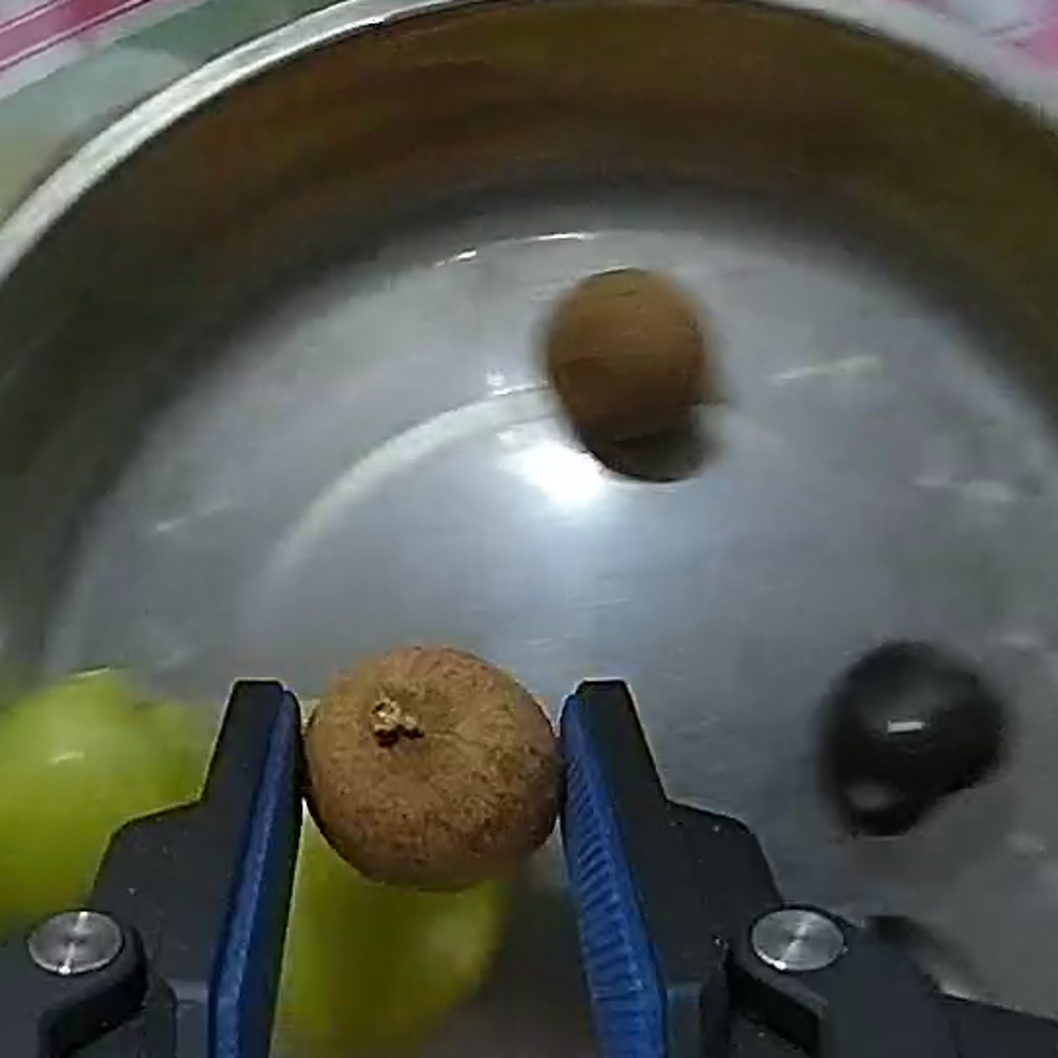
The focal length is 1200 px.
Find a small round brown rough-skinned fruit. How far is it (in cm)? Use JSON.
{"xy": [426, 756], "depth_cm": 11.0}
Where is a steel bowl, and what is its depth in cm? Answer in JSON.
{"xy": [231, 412], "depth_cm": 19.8}
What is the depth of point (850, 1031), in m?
0.068
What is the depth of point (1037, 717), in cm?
15.2
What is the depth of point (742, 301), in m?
0.183
